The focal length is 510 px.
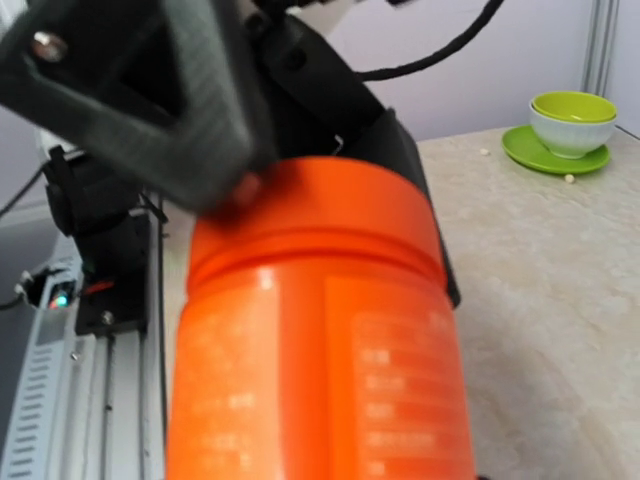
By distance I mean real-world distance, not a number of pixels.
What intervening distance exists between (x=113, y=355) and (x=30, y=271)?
0.648ft

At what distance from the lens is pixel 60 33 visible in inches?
4.01

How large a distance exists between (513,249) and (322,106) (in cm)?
40.1

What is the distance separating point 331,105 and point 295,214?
0.096 metres

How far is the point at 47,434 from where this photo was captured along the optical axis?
35.3cm

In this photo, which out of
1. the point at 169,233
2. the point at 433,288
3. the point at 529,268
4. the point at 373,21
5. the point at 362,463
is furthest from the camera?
the point at 373,21

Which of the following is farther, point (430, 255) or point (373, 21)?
point (373, 21)

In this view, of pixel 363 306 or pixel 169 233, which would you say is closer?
pixel 363 306

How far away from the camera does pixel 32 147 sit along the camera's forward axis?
0.632 metres

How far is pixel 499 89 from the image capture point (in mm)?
783

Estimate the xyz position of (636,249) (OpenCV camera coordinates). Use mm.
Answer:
(340, 10, 486)

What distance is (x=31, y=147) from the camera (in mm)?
631

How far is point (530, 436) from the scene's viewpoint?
0.328 meters

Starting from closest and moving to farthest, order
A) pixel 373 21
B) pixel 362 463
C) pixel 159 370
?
pixel 362 463
pixel 159 370
pixel 373 21

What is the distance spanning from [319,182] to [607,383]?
0.375 m

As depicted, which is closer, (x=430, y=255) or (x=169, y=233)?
(x=430, y=255)

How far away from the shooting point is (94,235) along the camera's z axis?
0.468 meters

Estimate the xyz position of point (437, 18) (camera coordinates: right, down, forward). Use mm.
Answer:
(177, -320, 691)

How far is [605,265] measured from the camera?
47.0 cm

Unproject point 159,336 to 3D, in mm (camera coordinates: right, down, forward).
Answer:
(-139, 86, 440)

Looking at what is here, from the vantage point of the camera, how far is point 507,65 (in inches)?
30.05

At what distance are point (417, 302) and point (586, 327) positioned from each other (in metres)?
0.400
